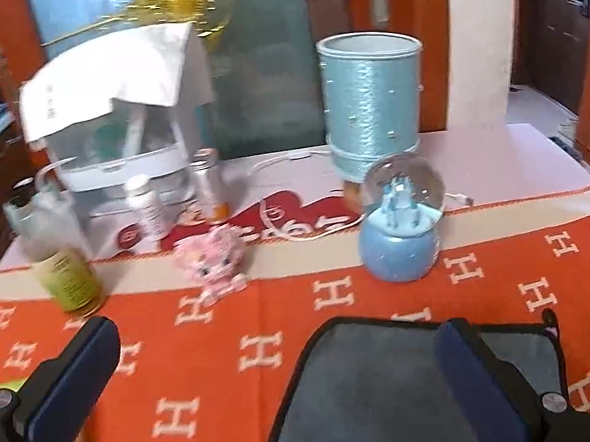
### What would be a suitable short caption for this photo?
Gripper over a cluttered tabletop

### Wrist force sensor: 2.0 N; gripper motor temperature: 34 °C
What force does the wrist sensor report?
2.0 N

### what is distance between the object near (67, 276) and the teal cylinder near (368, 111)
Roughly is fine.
approximately 43 centimeters

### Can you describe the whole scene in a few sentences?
Two dark gripper fingers reach in over a table covered with a patterned orange cloth, with a dark grey mat at the front. A snow globe, a small pink toy, several bottles and a tall light-blue container stand on the table. Behind them are a glass panel and reddish-brown wood.

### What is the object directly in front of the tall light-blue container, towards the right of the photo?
A snow globe with a blue base

